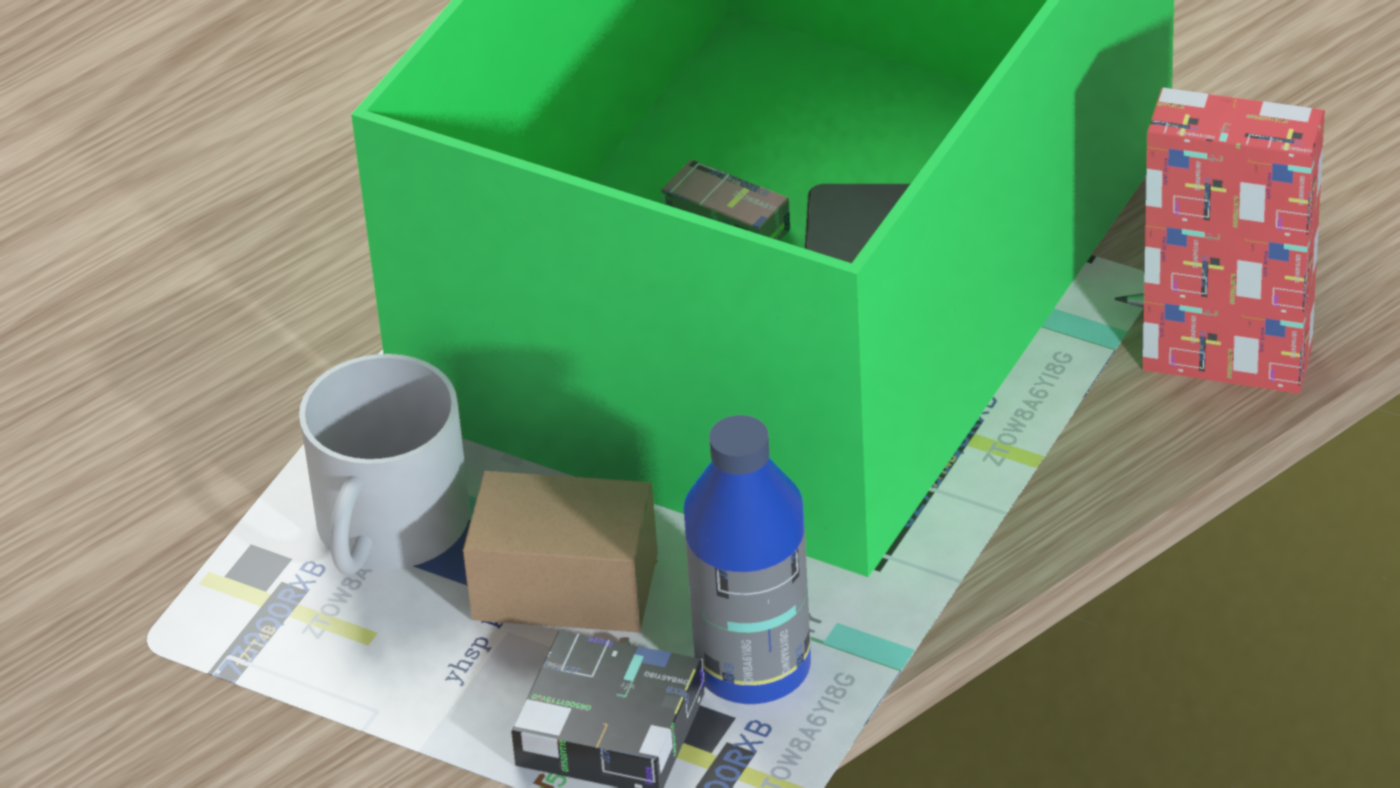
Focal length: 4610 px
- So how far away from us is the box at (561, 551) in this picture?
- 2.43 metres
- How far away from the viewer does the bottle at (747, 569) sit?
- 2.35 metres
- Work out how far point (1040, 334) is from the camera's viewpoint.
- 2.61 metres
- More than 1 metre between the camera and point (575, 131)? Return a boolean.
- true
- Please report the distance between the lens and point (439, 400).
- 2.51 metres
